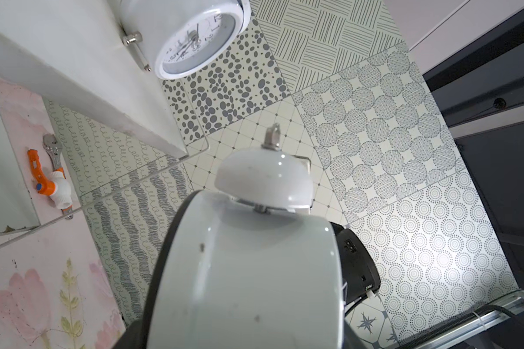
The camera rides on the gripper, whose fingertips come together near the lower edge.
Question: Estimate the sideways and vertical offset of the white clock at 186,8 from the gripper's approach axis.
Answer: Left 3.1 centimetres; up 8.9 centimetres.

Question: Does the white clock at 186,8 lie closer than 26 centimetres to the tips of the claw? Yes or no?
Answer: Yes.

